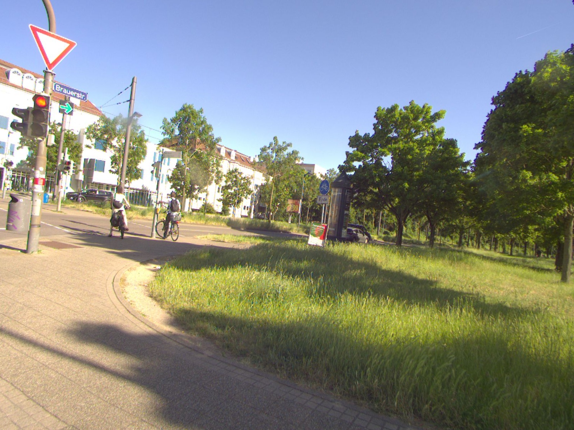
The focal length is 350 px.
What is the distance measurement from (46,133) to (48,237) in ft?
14.7

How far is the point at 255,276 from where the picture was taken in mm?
6490

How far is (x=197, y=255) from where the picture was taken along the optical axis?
8.99 meters

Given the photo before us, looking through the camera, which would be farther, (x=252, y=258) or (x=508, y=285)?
(x=508, y=285)

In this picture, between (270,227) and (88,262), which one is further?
(270,227)

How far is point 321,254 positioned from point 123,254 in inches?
224

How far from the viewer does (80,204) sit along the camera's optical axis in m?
28.2

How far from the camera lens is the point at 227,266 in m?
7.92

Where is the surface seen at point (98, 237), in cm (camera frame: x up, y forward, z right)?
(-74, 1193, -642)

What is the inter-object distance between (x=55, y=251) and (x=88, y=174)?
42.7 metres

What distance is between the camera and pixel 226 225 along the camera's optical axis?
2869cm

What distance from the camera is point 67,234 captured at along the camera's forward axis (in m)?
11.5

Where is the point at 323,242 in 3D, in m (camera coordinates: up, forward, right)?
(-1.05, 13.83, 1.40)

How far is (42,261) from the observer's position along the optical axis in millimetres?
6615

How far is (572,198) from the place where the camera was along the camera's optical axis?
45.2 ft

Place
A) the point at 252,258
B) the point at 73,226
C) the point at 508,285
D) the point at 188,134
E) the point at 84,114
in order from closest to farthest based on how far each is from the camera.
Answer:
1. the point at 252,258
2. the point at 508,285
3. the point at 73,226
4. the point at 188,134
5. the point at 84,114

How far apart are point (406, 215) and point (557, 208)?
17.2 meters

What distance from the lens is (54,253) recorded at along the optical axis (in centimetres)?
762

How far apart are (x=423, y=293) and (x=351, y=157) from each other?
1873cm

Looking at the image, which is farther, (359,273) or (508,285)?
(508,285)

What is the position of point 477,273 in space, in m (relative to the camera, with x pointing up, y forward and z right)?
(-2.23, 14.04, 7.50)

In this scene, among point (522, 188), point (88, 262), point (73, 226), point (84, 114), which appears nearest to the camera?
point (88, 262)

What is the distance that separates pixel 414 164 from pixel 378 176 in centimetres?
298
